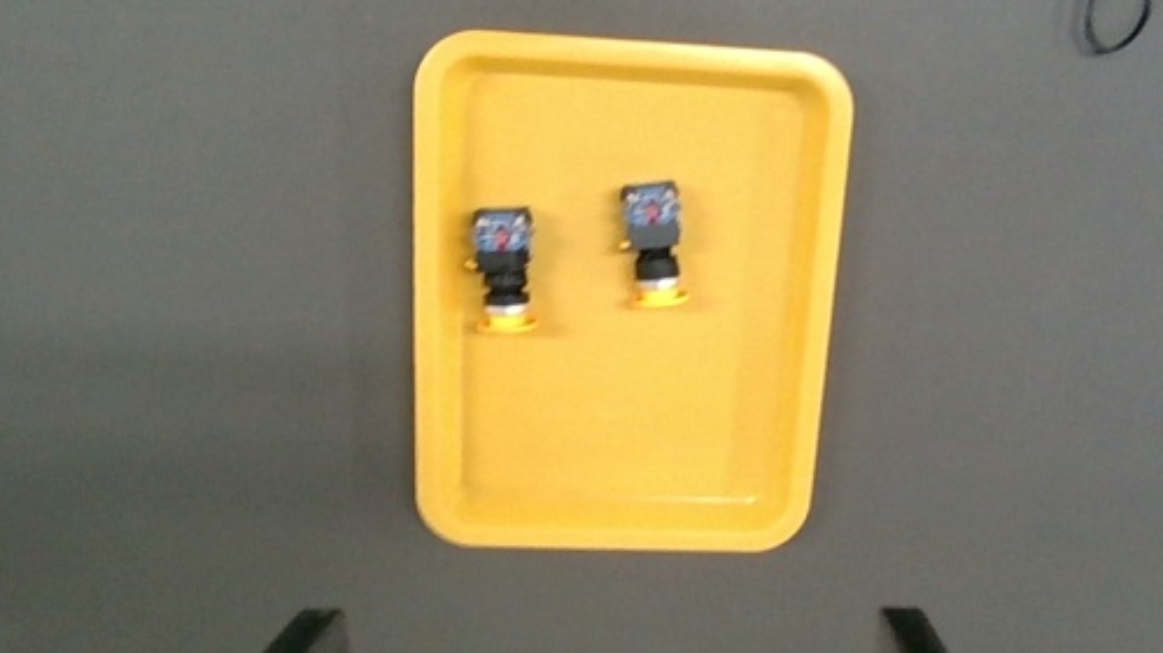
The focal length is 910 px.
**Question:** Would a 0.2 meters slot accommodate the yellow tray at x=618, y=425 widthwise? Reply YES or NO.
**Answer:** NO.

**Question:** How far does the camera sit from the yellow tray at x=618, y=425? (in metres)
**Answer:** 0.625 meters.

